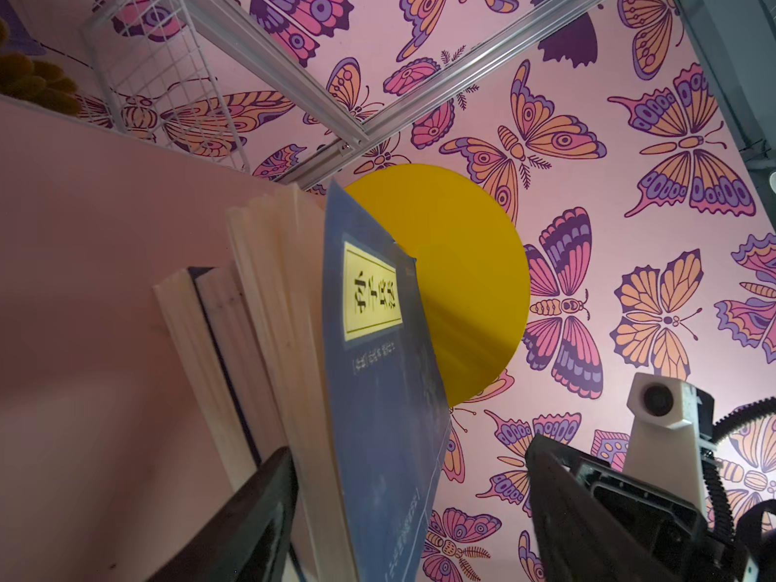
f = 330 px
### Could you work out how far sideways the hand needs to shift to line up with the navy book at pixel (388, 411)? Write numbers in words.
One centimetre left.

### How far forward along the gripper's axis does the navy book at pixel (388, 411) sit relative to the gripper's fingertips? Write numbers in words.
Three centimetres.

